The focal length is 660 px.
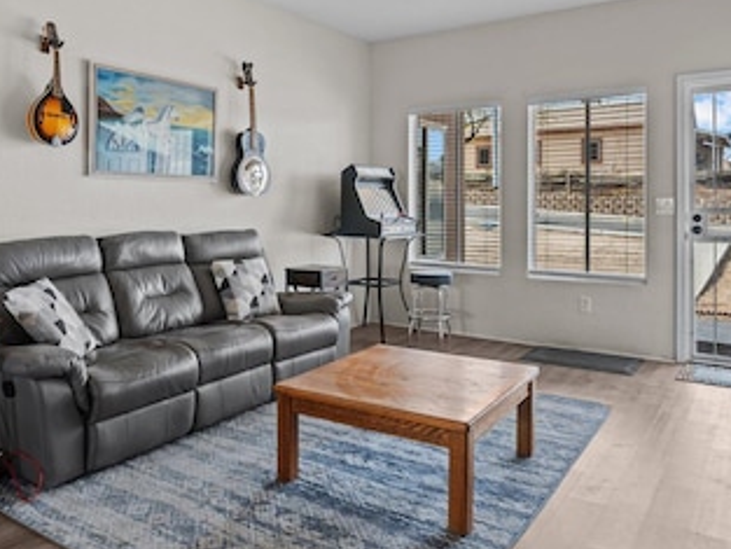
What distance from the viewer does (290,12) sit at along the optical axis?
5260 mm

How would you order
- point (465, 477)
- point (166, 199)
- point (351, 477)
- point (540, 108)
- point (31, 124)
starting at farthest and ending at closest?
1. point (540, 108)
2. point (166, 199)
3. point (31, 124)
4. point (351, 477)
5. point (465, 477)

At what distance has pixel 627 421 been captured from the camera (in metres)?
3.70

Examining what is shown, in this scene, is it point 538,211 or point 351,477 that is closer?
point 351,477

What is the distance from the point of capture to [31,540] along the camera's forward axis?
2436 mm

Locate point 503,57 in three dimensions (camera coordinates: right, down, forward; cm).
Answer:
(118, -188, 552)

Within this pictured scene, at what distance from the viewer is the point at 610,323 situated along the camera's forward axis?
17.1 ft

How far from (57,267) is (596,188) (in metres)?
3.99

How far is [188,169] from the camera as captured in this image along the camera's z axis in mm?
4488

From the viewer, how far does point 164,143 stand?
169 inches

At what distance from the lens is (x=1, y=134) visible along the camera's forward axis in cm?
344

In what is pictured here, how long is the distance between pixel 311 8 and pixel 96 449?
3.74m

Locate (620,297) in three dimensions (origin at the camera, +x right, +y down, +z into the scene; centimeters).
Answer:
(197, 16, 516)

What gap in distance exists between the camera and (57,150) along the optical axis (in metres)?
3.71

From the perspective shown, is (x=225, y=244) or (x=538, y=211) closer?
(x=225, y=244)

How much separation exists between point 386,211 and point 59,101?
291 cm

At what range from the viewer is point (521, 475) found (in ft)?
9.77

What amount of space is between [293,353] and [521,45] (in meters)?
3.30

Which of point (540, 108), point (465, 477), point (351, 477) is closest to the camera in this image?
point (465, 477)

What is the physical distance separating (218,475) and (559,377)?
2559 millimetres

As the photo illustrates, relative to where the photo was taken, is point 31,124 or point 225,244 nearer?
point 31,124

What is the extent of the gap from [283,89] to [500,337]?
9.15ft

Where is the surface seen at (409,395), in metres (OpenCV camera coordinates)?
(0.18, 0.48, 2.73)
